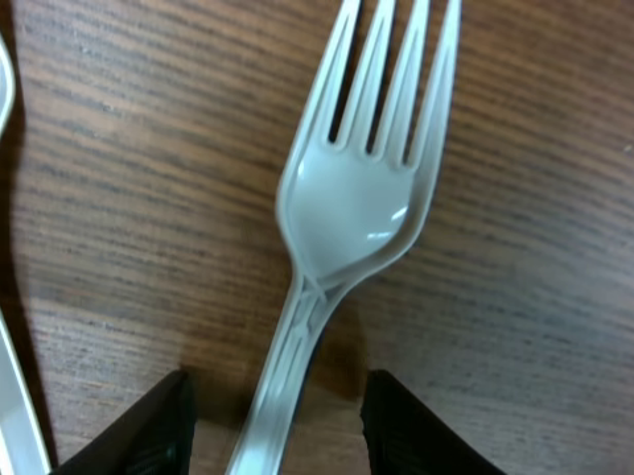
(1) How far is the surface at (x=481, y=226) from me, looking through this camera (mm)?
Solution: The surface at (x=481, y=226) sits about 97 mm away.
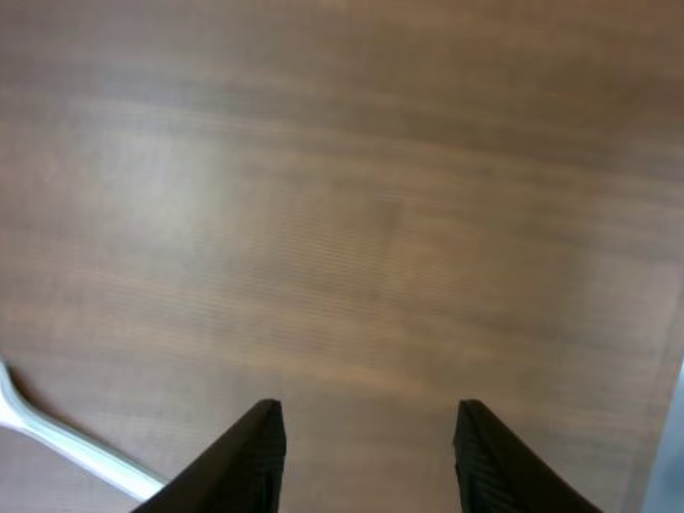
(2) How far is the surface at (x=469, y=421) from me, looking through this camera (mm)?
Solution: The surface at (x=469, y=421) sits about 82 mm away.
